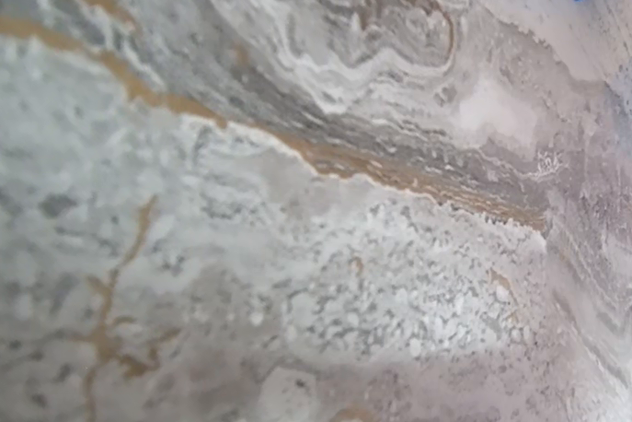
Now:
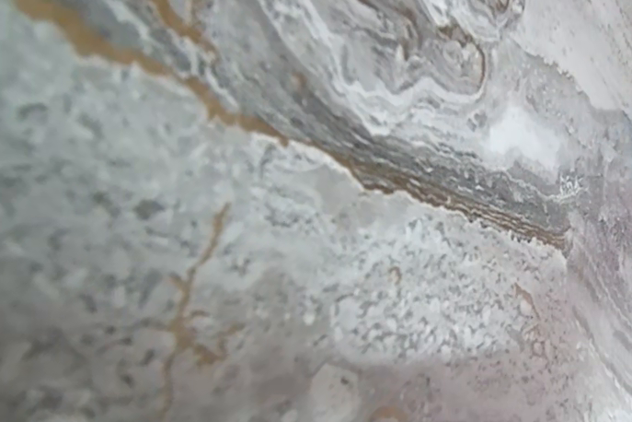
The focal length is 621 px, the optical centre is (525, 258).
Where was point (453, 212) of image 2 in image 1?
[421, 195]
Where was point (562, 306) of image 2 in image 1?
[542, 289]
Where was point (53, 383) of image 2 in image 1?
out of view
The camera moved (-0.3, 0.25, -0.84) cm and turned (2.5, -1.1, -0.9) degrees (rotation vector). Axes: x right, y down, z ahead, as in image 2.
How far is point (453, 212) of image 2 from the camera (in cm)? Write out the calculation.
Same point in image 1: (421, 195)
Lens distortion: small
Corrected for the turn = (421, 195) rotated by (-2.5, 1.1, 0.9) degrees = (434, 221)
Parallax in x = 434 - 453 = -19 px
Pixels from centre = 434 - 525 = -91 px
Depth = (focal length * move right - pixels from centre * move ahead) / parallax = (621 * (-0.3) - (-91) * (-0.84)) / (-19) = (-186.3 - 76.44) / (-19) = -262.74 / (-19) = 13.8 cm
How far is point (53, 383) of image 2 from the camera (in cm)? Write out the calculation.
Same point in image 1: out of view, so can't triangulate
Estimated depth ≈ 7.0 cm
